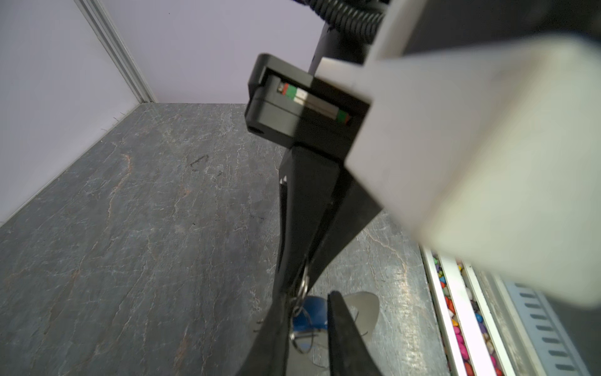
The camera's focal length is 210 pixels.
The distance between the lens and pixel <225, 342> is 25 centimetres.
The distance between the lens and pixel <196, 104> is 61 centimetres.
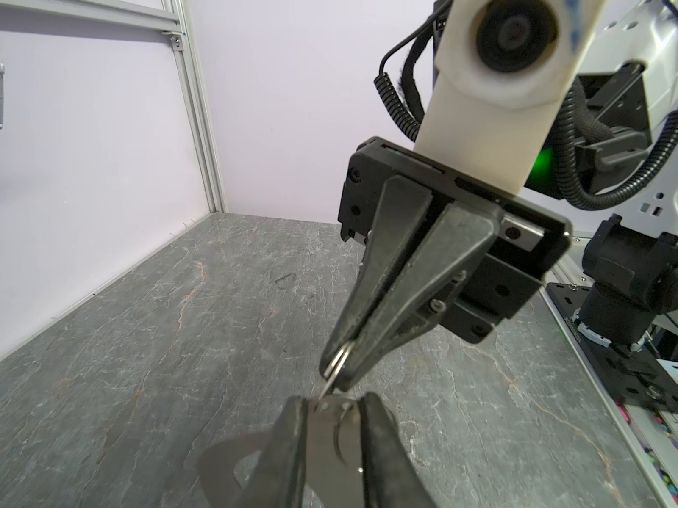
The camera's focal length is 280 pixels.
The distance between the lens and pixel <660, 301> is 32 centimetres.
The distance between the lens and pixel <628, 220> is 33 centimetres.
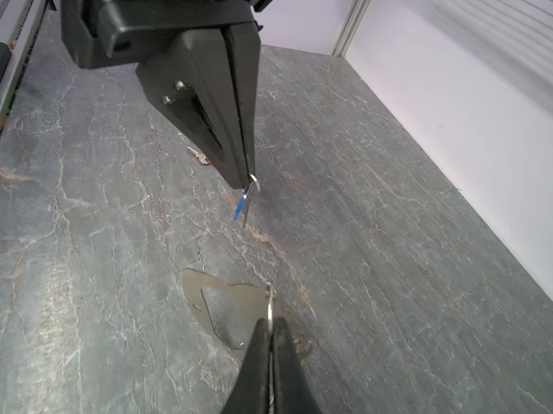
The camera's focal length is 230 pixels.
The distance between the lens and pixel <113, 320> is 20 centimetres.
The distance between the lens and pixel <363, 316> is 27 centimetres.
